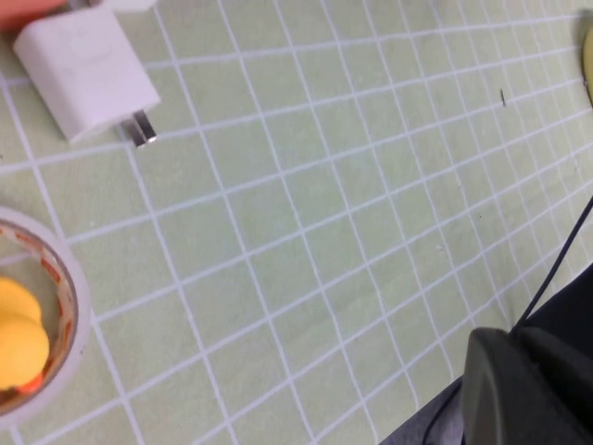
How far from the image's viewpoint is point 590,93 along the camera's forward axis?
27.51 inches

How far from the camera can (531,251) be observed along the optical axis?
53.6cm

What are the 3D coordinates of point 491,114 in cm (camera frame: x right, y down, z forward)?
(18.9, -11.0, 53.6)

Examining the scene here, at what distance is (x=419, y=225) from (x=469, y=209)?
0.07m

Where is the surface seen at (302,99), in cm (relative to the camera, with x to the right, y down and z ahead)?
(0.7, -9.0, 38.4)

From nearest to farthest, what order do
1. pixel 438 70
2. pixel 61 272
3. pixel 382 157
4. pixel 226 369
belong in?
pixel 61 272
pixel 226 369
pixel 382 157
pixel 438 70

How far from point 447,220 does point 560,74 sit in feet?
1.02

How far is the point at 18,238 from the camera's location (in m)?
0.25

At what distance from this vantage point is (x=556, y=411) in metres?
0.08

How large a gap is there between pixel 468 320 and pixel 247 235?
21.8 centimetres

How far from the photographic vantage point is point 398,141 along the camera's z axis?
0.44 metres

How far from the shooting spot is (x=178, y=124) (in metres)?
0.32

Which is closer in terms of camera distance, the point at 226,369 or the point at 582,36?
the point at 226,369

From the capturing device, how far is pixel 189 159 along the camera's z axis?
1.044ft

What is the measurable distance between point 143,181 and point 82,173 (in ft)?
0.10

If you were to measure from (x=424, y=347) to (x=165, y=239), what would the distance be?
0.22 metres

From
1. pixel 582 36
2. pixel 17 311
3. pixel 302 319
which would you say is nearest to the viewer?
pixel 17 311

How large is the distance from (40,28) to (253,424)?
0.739ft

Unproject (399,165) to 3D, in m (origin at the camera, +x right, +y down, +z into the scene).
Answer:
(0.083, -0.051, 0.436)

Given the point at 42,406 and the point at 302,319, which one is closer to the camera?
the point at 42,406

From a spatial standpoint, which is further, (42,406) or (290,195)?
(290,195)

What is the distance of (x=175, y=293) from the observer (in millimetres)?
297

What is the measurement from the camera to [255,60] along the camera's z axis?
14.32 inches
